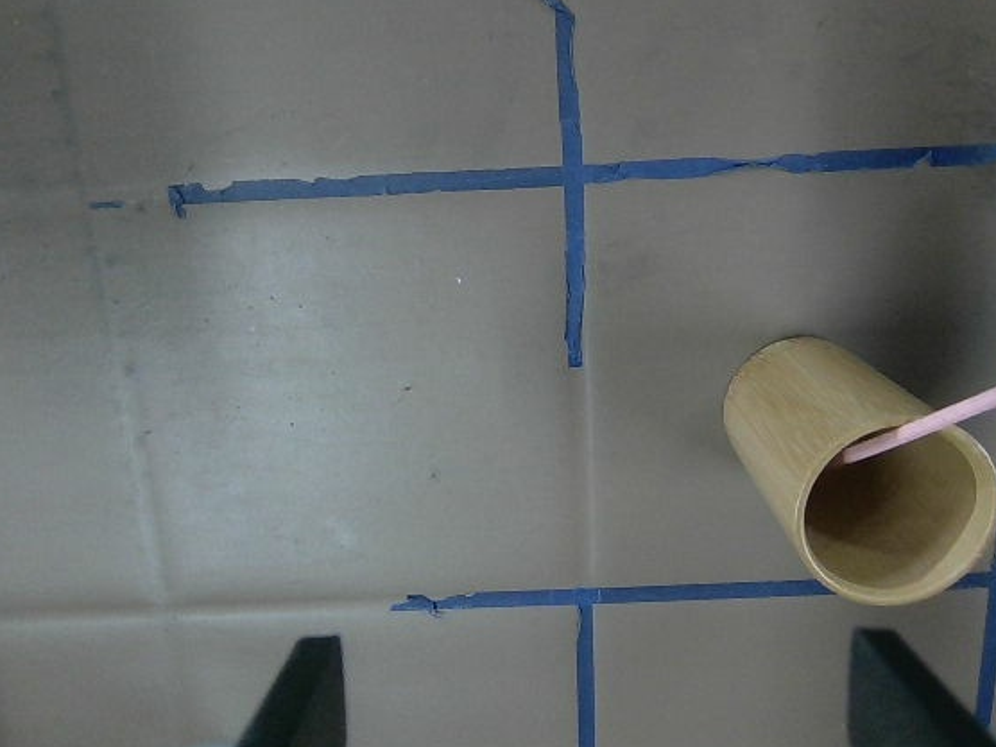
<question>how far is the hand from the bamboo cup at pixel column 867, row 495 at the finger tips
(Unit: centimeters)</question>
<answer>Roughly 29.4 cm.</answer>
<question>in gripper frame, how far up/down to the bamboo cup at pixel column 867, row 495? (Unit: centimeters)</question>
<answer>The TCP, moving up or down in the gripper's frame to center on the bamboo cup at pixel column 867, row 495, needs to go 3.6 cm down.</answer>
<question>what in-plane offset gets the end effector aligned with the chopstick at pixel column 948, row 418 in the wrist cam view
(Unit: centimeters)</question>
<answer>Needs 14.4 cm right and 1.9 cm up to point at the chopstick at pixel column 948, row 418.</answer>
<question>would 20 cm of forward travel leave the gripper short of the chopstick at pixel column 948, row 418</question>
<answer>no</answer>
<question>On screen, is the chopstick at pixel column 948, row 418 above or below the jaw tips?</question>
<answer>In the photo, the chopstick at pixel column 948, row 418 is above the jaw tips.</answer>
